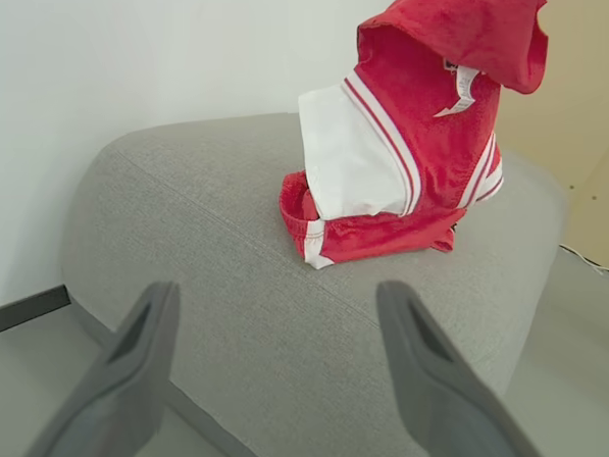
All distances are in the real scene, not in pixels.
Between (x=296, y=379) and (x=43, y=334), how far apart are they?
427 mm

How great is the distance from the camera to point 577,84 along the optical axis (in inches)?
60.21

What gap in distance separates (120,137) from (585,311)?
1277 mm

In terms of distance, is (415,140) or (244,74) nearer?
(415,140)

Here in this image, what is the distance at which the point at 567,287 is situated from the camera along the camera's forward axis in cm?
144.6

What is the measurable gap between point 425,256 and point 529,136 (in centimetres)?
129.4

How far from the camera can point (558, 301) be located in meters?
1.356

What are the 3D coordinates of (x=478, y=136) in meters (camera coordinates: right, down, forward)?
(0.168, -0.089, 0.487)

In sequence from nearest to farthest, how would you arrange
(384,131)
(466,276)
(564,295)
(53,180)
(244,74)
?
(384,131), (466,276), (53,180), (244,74), (564,295)

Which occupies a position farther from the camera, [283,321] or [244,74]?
[244,74]

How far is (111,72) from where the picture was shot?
61.3 centimetres

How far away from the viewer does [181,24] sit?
0.662 meters

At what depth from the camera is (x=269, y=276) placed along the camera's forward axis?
49.7cm

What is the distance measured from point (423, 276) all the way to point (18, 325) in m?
0.574

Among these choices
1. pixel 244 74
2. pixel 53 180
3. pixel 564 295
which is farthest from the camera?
pixel 564 295

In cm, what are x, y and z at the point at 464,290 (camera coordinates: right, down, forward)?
(16.4, 6.3, 51.7)

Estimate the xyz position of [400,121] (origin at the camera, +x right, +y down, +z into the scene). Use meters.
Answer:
(0.090, -0.101, 0.474)

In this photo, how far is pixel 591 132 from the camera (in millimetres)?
1535

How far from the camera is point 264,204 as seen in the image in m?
0.542

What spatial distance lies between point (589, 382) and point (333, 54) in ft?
2.874

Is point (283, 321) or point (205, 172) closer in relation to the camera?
point (283, 321)

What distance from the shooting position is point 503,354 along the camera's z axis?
0.508 meters

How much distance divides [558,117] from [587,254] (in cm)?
44.7
